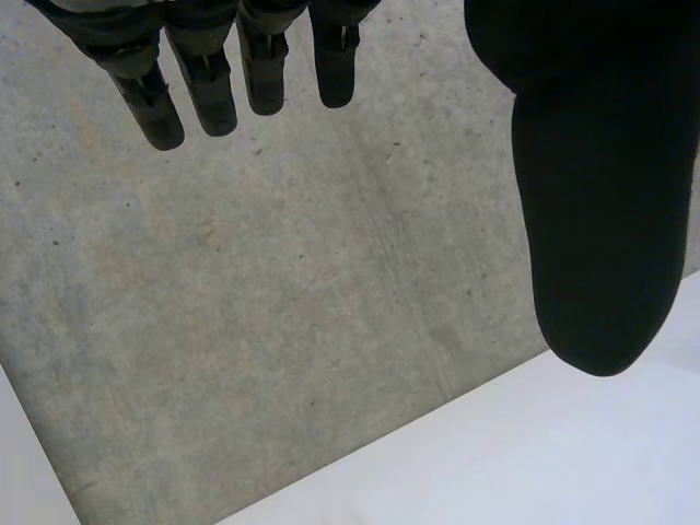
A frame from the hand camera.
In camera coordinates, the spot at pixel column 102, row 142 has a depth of sixty centimetres.
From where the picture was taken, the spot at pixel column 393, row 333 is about sixty-nine centimetres away.
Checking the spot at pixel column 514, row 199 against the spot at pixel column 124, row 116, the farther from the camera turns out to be the spot at pixel column 514, row 199.
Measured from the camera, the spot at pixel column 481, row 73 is seventy-two centimetres away.
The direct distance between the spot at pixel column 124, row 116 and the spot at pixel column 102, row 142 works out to five centimetres.
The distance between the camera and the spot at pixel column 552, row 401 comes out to sixty centimetres.
